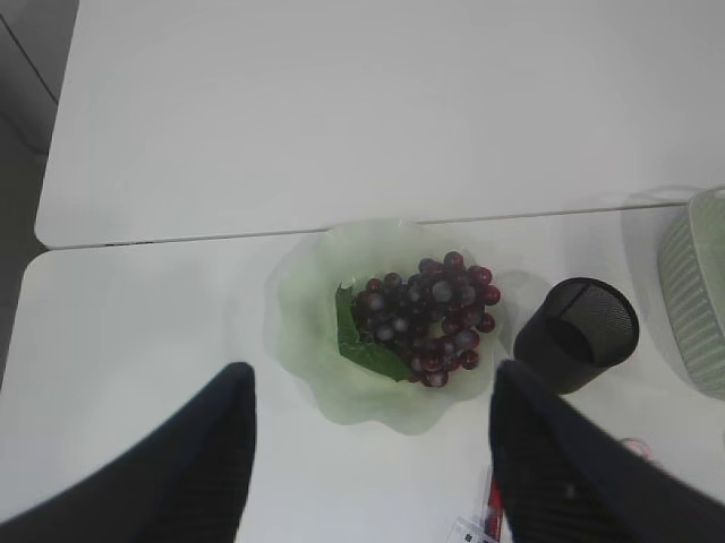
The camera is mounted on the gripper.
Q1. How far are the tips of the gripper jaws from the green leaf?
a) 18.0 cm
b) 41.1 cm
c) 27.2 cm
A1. b)

